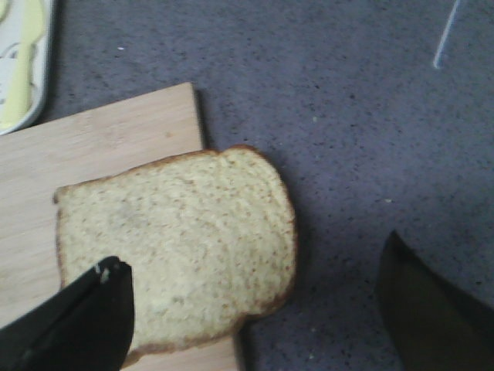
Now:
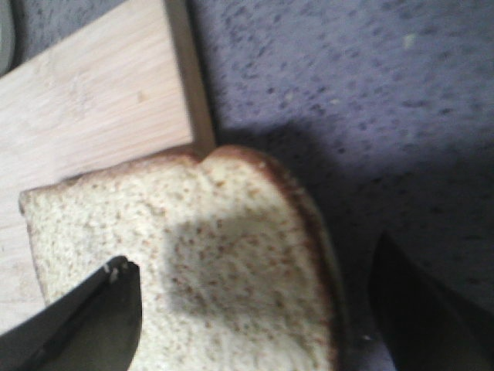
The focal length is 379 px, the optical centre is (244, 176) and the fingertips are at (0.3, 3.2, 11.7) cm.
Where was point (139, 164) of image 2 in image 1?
[179, 156]
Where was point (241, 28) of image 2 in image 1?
[230, 111]
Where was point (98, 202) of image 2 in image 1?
[139, 183]
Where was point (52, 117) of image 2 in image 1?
[83, 150]
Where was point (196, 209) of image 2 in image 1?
[217, 176]
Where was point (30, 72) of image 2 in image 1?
[69, 122]
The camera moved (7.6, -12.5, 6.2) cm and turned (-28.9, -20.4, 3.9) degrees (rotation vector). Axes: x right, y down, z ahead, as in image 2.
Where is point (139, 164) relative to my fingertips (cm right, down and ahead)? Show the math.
Same point in image 1: (179, 156)
Lens distortion: small
Without the rotation = (179, 156) rotated by (28.9, 20.4, -3.9) degrees = (310, -62)
Disparity in y = -62 - 164 = -226 px
Pixels from centre = -62 - 176 = -238 px
Depth = (focal length × move down - pixels from centre × move ahead) / disparity = (379 × (-12.5) - (-238) × 6.2) / (-226) = (-4737.5 - (-1475.6)) / (-226) = -3261.9 / (-226) = 14.4 cm
Right of the camera = (x - centre x) × depth / focal length = (139 - 244) × 14.4 / 379 = -4.0 cm
Down from the camera = (y - centre y) × depth / focal length = (164 - 176) × 14.4 / 379 = -0.5 cm
From the fingertips = (right, down, depth) - fingertips = (-4.0, -0.5, 14.4) - (0.3, 3.2, 11.7) = (-4.3, -3.7, 2.7) cm
Between the fingers? no
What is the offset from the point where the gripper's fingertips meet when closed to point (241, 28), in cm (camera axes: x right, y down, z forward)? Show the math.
Same point in image 1: (230, 111)
Lens distortion: small
Without the rotation = (230, 111) rotated by (28.9, 20.4, -3.9) degrees = (374, -145)
Disparity in y = -145 - 28 = -173 px
Pixels from centre = -145 - 176 = -321 px
Depth = (focal length × move down - pixels from centre × move ahead) / disparity = (379 × (-12.5) - (-321) × 6.2) / (-173) = (-4737.5 - (-1990.2)) / (-173) = -2747.3 / (-173) = 15.9 cm
Right of the camera = (x - centre x) × depth / focal length = (241 - 244) × 15.9 / 379 = -0.1 cm
Down from the camera = (y - centre y) × depth / focal length = (28 - 176) × 15.9 / 379 = -6.2 cm
From the fingertips = (right, down, depth) - fingertips = (-0.1, -6.2, 15.9) - (0.3, 3.2, 11.7) = (-0.4, -9.4, 4.2) cm
Between the fingers? no
